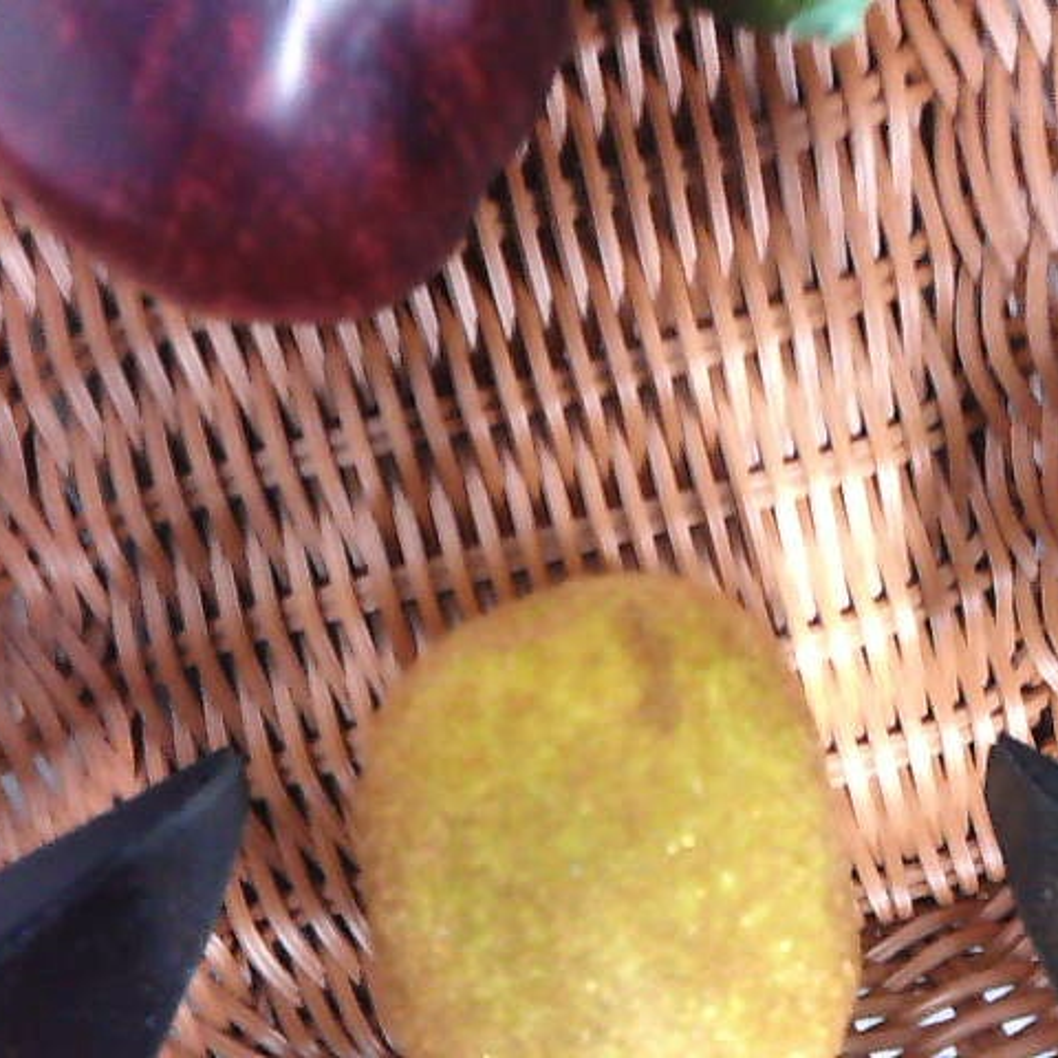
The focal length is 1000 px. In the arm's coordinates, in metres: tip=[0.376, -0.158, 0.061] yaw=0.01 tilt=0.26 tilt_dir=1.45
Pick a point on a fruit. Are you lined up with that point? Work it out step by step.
Fruit: at (605, 827)
Going straight down, the gripper lands at: (628, 769)
Error right in the picture ~ -0.003 m
Error up in the picture ~ 0.000 m
Picture right, in the arm's axes = (cos(yaw), sin(yaw)) = (cos(0.01), sin(0.01)) = (1.000, 0.010)
Picture up, in the arm's axes = (-sin(yaw), cos(yaw)) = (-0.010, 1.000)
Move = error right * picture right + error up * picture up = -0.003 * (1.000, 0.010) + 0.000 * (-0.010, 1.000) = (-0.003, 0.000) m
Goal = tip + move = (0.376, -0.158) + (-0.003, 0.000) = (0.373, -0.158) m
Distance to move = sqrt((-0.003)**2 + 0.000**2) = 0.003 m
Lined up (within 0.02 m)? 0.003 < 0.02, so yes
